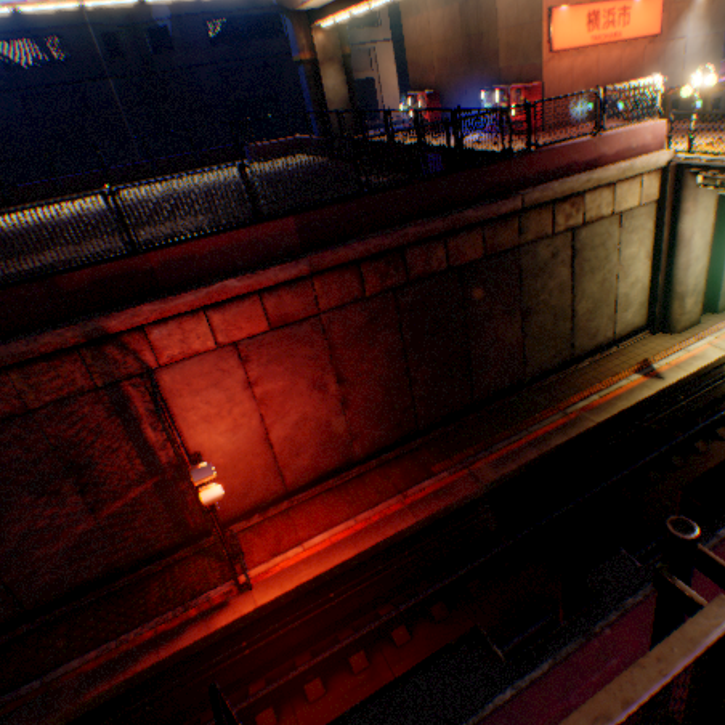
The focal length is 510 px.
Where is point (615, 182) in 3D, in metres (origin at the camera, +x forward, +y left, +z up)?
(14.48, -7.59, 5.40)

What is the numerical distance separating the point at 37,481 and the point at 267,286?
612 cm

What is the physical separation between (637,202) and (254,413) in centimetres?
1305

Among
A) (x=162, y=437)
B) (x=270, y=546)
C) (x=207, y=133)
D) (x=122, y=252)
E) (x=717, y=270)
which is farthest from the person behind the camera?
(x=207, y=133)

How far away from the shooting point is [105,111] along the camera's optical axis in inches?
1443

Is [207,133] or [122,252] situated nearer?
[122,252]

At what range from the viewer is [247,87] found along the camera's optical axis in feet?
130

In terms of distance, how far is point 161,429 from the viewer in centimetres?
1200

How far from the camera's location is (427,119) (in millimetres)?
29213

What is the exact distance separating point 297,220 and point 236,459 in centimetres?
594

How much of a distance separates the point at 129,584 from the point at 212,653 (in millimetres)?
2868

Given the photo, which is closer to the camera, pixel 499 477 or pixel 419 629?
pixel 419 629

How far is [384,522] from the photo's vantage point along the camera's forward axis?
12.8 m

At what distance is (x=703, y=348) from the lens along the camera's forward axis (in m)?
16.2

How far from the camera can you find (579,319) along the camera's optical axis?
1615 cm

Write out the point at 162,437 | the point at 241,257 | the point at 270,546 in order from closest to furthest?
1. the point at 241,257
2. the point at 162,437
3. the point at 270,546

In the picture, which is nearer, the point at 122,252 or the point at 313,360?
the point at 122,252

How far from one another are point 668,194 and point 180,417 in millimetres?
15525

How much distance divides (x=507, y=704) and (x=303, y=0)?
30243 mm

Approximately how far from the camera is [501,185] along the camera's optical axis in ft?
43.3

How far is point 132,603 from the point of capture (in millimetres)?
12404

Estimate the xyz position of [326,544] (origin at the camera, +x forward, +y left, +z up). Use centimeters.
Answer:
(1259, 79, -436)

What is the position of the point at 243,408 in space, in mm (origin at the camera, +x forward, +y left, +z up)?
(12589, 2752, -1072)
